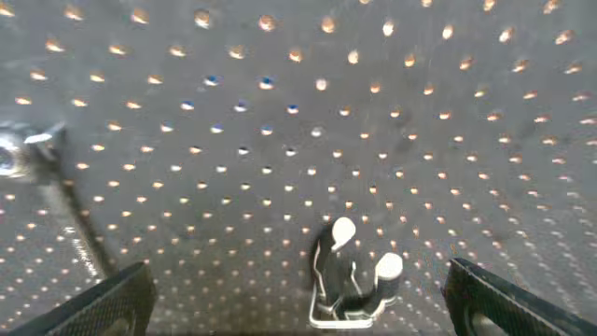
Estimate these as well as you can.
If we only count the gripper's forward direction, how far is the wrench @ x=59, y=217 from the fingertips (centimetres)?
7.8

Under 5 centimeters from my fingertips to the pegboard @ x=373, y=112?
no

Q: lateral offset of the wrench @ x=59, y=217 from the end effector's fingertips. [centimetres] Positive means left.
+15.5

